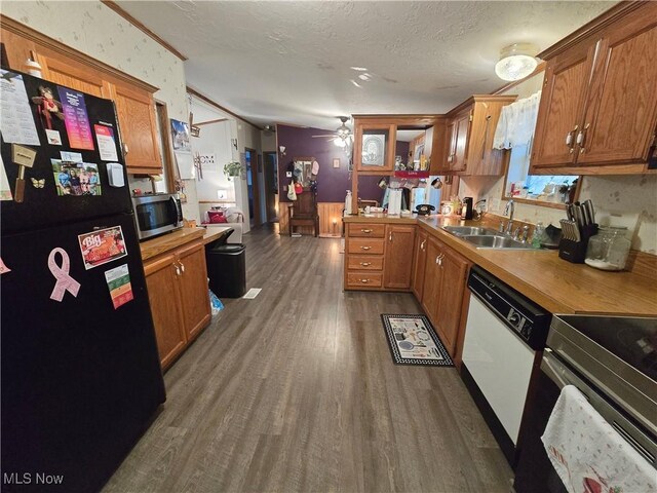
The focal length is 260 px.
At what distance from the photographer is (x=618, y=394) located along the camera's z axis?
719 mm

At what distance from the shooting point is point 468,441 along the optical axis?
55.1 inches

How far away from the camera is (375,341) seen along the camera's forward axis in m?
2.26

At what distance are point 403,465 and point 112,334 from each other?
4.91 ft

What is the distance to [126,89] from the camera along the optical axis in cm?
175

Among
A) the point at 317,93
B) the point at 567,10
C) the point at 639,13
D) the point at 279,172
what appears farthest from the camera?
the point at 279,172

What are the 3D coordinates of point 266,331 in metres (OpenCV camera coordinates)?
(-0.57, 0.77, 2.40)

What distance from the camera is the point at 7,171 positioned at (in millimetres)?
813

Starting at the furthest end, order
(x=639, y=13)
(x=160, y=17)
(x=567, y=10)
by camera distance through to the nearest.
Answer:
(x=160, y=17)
(x=567, y=10)
(x=639, y=13)

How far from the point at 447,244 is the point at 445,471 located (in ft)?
4.67

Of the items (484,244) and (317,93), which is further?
(317,93)

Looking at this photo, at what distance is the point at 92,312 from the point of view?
1086mm

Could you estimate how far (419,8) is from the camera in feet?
5.07

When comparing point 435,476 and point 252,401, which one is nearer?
point 435,476

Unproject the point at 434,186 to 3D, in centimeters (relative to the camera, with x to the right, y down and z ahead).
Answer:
(141, -80, 350)

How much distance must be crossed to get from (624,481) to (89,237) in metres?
1.84

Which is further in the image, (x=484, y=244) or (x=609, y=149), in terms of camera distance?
(x=484, y=244)

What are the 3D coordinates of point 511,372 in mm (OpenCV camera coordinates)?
(856, 587, 1229)

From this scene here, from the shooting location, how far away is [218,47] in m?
2.44

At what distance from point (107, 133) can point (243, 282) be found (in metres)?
2.16

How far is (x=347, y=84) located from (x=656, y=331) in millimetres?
3115

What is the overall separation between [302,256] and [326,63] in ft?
9.86

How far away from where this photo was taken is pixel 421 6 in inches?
60.1
